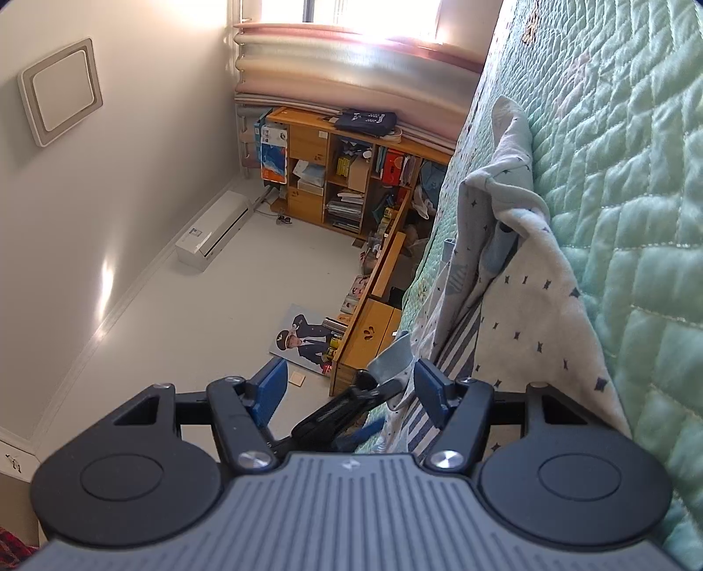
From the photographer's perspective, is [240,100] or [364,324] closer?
[364,324]

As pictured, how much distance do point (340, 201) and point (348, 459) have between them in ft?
9.03

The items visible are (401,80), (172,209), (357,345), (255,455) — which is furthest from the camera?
(172,209)

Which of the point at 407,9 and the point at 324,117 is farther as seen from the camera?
the point at 324,117

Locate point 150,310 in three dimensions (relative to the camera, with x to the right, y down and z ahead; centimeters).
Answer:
(-154.4, 18.4, 217.2)

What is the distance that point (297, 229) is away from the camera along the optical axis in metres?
2.92

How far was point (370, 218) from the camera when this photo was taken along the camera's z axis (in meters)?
2.74

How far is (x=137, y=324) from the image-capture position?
6.798 feet

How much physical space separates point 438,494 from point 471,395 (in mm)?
41

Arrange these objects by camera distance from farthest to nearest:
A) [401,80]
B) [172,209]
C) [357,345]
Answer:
[172,209]
[401,80]
[357,345]

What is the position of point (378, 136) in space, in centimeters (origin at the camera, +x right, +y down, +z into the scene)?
(18.6, -108.5, 220.4)

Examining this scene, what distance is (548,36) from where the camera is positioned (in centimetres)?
15.4

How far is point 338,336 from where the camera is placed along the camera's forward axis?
2.10 metres

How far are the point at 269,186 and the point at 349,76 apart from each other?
1380mm

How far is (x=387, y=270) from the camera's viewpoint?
2.00 metres

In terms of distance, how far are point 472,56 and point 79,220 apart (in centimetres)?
277.0

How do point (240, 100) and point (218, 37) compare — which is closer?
point (218, 37)

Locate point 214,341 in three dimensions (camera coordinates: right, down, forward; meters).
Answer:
(-0.963, 0.385, 2.125)

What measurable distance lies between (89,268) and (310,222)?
1959 millimetres

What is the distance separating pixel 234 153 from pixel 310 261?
1438mm

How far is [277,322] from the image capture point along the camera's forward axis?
2.30 meters

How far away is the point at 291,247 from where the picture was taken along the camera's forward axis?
2775 millimetres

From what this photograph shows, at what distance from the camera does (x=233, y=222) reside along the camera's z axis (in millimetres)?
2773
